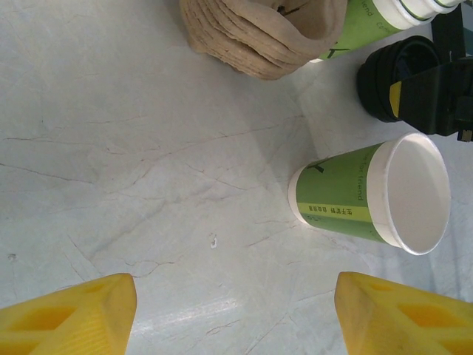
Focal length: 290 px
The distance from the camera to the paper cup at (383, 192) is 188mm.
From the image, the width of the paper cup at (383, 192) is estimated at 71mm.
